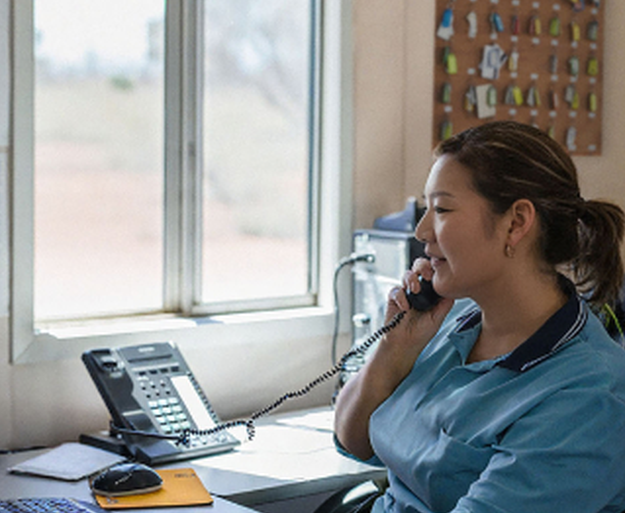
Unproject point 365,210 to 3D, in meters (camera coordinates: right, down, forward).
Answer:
(0.14, -0.12, 2.87)

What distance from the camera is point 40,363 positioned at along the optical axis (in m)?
2.39

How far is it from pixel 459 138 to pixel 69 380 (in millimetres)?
1093

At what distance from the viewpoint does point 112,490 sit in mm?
1865

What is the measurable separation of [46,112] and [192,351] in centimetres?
64

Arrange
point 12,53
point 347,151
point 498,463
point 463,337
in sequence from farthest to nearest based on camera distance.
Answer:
point 347,151 → point 12,53 → point 463,337 → point 498,463

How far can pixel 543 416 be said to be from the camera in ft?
5.26

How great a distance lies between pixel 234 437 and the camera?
7.80 ft

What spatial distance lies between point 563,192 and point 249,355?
3.64 feet

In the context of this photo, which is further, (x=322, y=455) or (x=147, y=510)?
(x=322, y=455)

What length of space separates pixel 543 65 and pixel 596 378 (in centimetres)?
175

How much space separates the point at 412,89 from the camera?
294 cm

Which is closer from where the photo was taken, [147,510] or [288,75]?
[147,510]

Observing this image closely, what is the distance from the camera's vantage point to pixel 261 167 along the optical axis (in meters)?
2.79

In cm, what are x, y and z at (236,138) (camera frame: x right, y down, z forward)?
(-19, -29, 274)

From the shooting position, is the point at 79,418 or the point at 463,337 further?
the point at 79,418

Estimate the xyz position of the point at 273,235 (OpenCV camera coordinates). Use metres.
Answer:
(-0.10, -0.05, 2.83)

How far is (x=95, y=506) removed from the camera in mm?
1803

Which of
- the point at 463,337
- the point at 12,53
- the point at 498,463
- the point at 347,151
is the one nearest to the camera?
the point at 498,463

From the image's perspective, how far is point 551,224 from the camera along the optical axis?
70.7 inches

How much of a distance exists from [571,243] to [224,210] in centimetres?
113

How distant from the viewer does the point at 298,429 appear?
2547mm

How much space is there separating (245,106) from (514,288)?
1.15m
